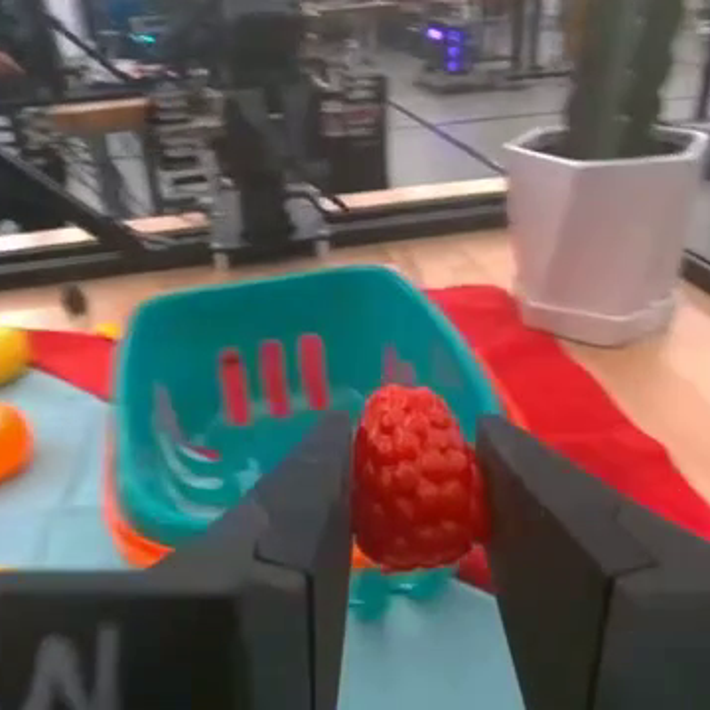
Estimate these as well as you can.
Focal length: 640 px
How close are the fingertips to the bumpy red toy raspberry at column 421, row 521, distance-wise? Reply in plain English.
Close to 1.7 cm.
